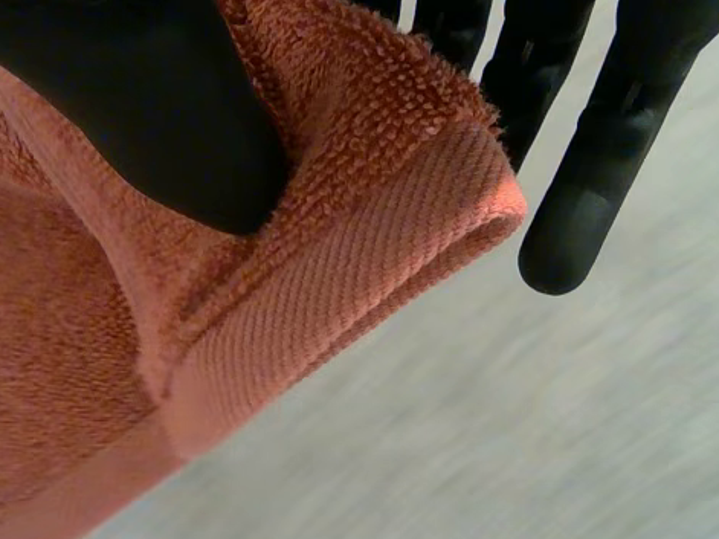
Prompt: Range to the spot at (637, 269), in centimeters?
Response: 54.9 cm

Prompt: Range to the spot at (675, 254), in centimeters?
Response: 54.4 cm

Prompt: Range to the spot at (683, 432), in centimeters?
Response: 55.7 cm

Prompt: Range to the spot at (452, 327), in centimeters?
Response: 57.3 cm

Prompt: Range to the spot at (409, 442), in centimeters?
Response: 58.8 cm

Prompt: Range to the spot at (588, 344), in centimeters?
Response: 56.0 cm

